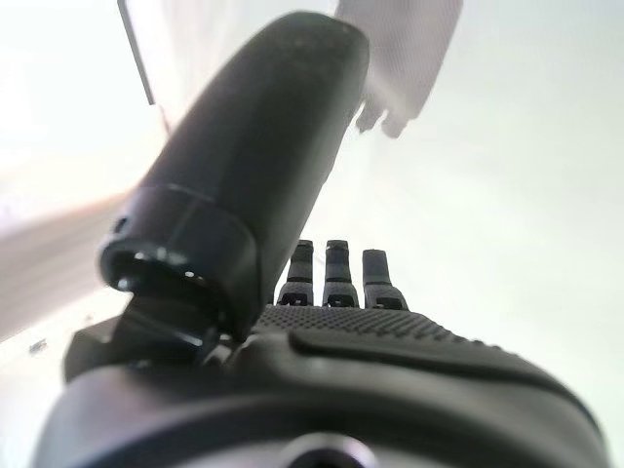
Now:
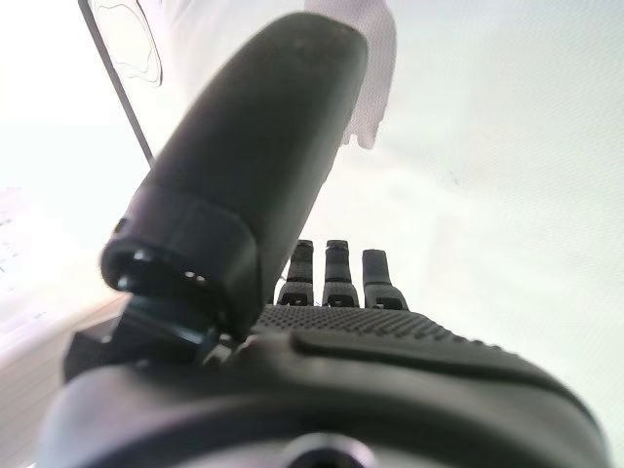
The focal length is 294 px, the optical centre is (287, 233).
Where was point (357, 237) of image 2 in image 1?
hidden
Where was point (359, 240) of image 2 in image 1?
hidden
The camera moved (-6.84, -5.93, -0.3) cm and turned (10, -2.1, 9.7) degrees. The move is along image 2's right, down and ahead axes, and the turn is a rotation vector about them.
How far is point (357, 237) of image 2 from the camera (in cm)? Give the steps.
Same point in image 1: hidden, so can't triangulate
Depth by eye ≈ 41.6 cm
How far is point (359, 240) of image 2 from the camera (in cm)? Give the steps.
Same point in image 1: hidden, so can't triangulate
Depth by eye ≈ 41.5 cm
